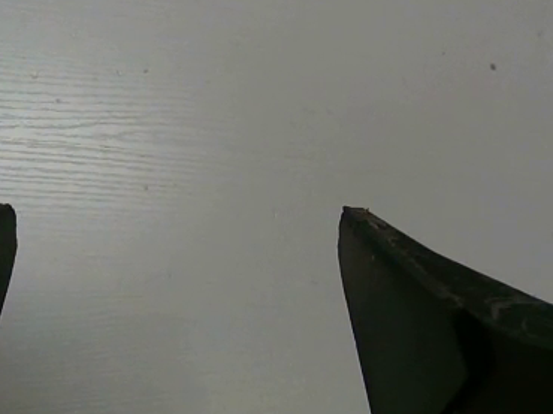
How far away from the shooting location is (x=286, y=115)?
0.405 meters

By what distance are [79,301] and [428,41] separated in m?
0.334

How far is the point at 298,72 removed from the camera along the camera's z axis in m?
0.412

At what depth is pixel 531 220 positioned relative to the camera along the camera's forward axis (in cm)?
52.4

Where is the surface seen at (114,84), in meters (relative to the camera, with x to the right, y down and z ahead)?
(-0.098, -0.074, 0.342)

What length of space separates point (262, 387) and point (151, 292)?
0.317 ft

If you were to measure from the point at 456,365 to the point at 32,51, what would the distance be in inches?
11.96

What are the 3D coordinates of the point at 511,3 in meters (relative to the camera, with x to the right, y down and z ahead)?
(0.207, -0.180, 0.533)

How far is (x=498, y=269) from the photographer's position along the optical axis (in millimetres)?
500

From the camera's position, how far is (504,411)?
7.5 centimetres

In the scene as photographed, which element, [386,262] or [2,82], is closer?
[386,262]

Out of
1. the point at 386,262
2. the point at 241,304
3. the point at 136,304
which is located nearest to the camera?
the point at 386,262

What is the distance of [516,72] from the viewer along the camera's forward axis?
0.530m

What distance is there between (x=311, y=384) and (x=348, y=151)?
0.161 m

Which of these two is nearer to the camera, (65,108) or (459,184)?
(65,108)

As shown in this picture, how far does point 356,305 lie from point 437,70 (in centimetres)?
38.2

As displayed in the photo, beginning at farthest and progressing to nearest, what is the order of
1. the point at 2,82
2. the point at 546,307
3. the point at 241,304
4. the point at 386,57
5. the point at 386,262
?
the point at 386,57
the point at 241,304
the point at 2,82
the point at 386,262
the point at 546,307

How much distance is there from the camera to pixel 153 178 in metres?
0.352

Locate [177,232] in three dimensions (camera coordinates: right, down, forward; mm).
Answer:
(-61, 15, 359)

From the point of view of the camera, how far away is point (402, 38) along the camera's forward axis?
465mm

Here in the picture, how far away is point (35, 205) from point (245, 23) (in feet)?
0.609

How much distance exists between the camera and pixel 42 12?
1.054 ft

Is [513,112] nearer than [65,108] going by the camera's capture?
No
